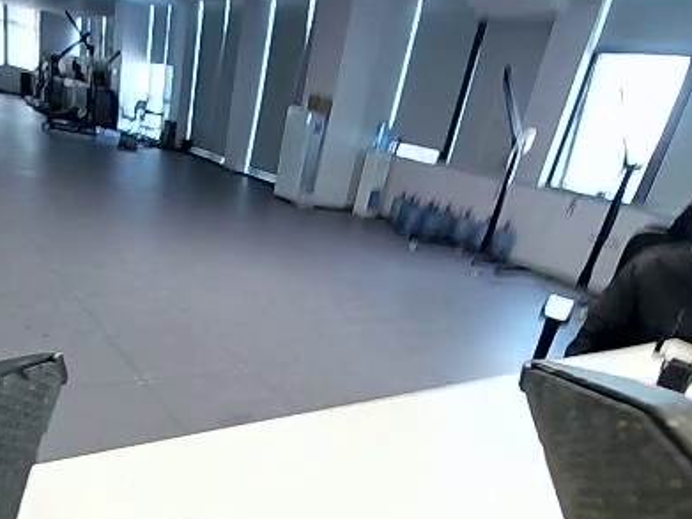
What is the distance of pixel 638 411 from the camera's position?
6.9 centimetres

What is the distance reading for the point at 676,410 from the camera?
6.4 centimetres

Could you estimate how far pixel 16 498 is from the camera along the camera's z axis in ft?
0.26

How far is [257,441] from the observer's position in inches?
20.62

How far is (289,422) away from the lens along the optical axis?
1.882ft

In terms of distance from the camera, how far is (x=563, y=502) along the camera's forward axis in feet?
0.29
